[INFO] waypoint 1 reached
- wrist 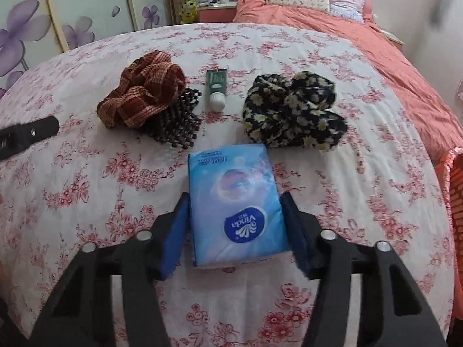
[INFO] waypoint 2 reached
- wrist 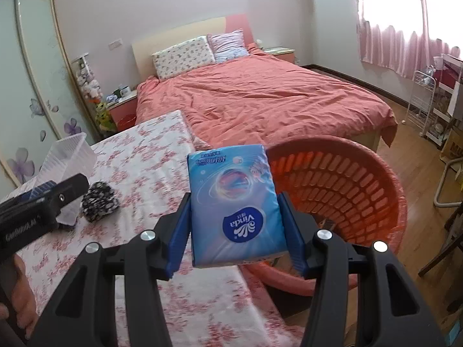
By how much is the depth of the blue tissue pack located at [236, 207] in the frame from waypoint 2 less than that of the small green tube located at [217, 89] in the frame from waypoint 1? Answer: 80 mm
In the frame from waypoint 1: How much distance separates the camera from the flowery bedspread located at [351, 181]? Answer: approximately 134 mm
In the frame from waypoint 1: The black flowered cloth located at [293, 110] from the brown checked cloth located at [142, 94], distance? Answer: approximately 111 mm
